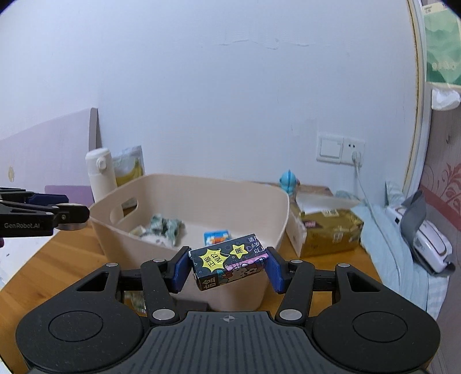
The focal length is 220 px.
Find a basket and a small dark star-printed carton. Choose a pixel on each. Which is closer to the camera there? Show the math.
Basket: at (244, 208), depth ≈ 39.5 cm
Small dark star-printed carton: at (228, 261), depth ≈ 12.3 cm
Comparison: 12.3 < 39.5
Closer: small dark star-printed carton
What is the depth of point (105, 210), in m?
0.329
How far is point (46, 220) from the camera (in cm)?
12.6
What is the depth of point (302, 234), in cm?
35.4
